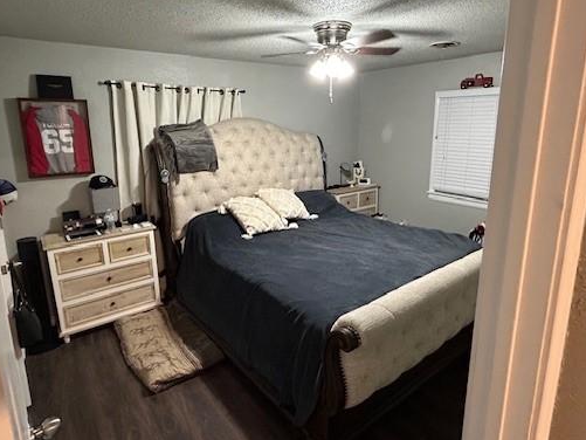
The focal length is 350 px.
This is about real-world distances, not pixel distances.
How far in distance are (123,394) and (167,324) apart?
70 centimetres

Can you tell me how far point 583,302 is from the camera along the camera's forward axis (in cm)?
56

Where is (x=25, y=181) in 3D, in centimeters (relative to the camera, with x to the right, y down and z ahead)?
(-211, -31, 275)

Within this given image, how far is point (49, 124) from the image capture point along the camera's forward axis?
2.71 metres

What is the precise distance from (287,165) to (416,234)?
5.16 feet

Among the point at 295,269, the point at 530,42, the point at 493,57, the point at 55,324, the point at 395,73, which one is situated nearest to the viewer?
the point at 530,42

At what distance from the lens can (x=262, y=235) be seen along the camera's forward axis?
3.03m

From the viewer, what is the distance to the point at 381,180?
15.8 ft

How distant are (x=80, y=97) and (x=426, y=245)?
3052 mm

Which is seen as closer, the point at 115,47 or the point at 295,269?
the point at 295,269

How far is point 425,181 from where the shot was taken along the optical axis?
4315 millimetres

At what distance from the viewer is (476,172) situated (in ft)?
12.6

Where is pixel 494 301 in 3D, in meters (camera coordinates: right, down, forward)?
(0.34, 0.14, 0.62)

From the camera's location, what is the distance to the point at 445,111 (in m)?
3.97

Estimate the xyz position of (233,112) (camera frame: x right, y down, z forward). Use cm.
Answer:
(-62, -112, 362)

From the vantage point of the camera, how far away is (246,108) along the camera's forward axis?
12.3 feet

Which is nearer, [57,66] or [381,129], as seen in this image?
[57,66]

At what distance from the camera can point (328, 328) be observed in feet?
5.71

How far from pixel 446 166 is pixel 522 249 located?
3.86m

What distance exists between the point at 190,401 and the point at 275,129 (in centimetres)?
269

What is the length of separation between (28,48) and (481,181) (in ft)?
14.1

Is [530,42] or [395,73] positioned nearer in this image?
[530,42]

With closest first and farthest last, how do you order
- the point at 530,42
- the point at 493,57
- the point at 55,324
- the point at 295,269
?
the point at 530,42
the point at 295,269
the point at 55,324
the point at 493,57
